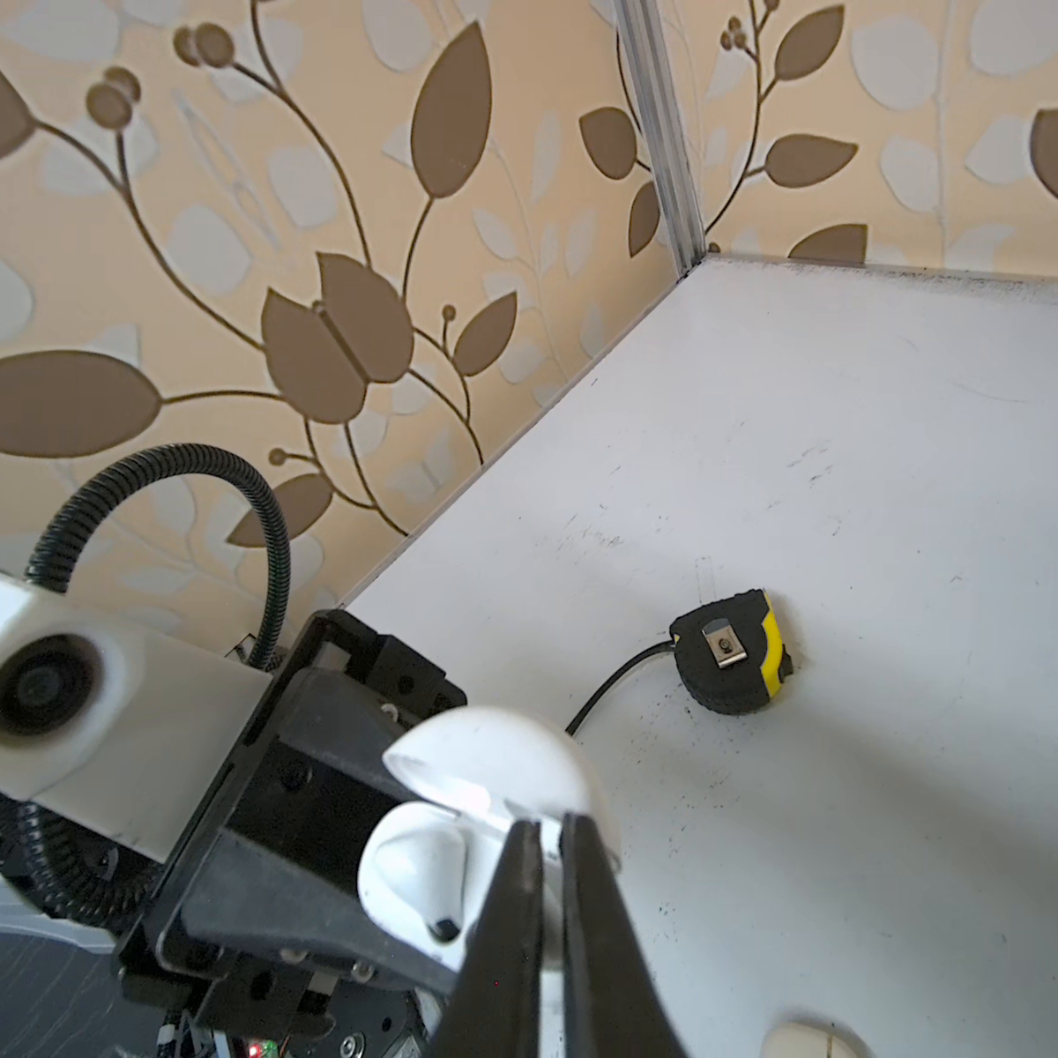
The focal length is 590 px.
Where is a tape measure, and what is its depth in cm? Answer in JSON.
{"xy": [731, 651], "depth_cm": 38.1}
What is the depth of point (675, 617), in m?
0.455
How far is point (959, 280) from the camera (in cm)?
57.1
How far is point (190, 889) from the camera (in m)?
0.144
